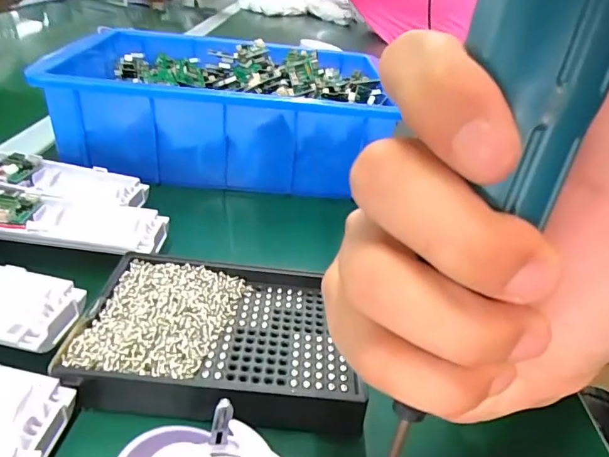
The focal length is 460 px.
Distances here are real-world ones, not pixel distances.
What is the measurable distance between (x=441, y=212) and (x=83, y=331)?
18.7 centimetres

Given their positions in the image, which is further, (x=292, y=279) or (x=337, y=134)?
(x=337, y=134)

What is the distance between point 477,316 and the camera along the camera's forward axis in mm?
104

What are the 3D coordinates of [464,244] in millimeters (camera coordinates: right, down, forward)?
(34, 3, 96)

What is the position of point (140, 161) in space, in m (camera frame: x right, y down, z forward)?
(-0.133, -0.054, 0.373)

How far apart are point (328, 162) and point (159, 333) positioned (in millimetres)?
210

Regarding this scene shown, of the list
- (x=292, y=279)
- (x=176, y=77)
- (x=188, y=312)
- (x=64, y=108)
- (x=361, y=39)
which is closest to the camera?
(x=188, y=312)

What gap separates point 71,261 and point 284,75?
0.915 ft

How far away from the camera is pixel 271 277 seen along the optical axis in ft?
0.898

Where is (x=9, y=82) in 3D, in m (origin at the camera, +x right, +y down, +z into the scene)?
(-0.952, -0.470, 1.484)

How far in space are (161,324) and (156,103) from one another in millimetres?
183

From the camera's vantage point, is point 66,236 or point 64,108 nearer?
point 66,236

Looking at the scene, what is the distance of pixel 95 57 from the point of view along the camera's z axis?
458mm

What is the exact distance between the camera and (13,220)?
0.276 m

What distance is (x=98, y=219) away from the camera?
0.302 m

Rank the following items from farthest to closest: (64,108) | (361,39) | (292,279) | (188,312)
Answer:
(361,39)
(64,108)
(292,279)
(188,312)

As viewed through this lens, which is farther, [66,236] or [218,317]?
[66,236]

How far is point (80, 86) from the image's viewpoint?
1.085ft

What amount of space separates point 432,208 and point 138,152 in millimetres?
319

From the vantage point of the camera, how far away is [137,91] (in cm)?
33.3

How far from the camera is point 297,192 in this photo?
39.7 centimetres

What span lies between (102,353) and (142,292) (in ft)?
0.134

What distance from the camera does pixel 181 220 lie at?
1.221ft
